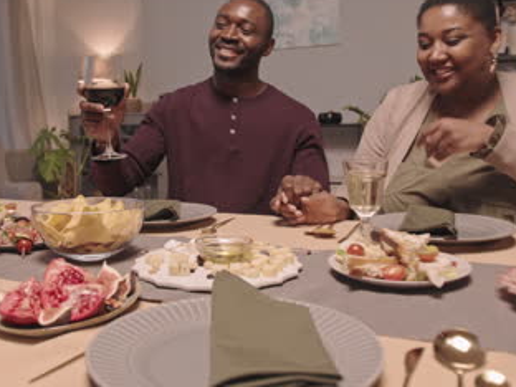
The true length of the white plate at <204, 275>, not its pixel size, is 25 centimeters.
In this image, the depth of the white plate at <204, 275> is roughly 118 centimeters.
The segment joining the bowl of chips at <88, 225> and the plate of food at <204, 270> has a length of 21 centimeters.
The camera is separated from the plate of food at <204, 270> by 121 centimeters.
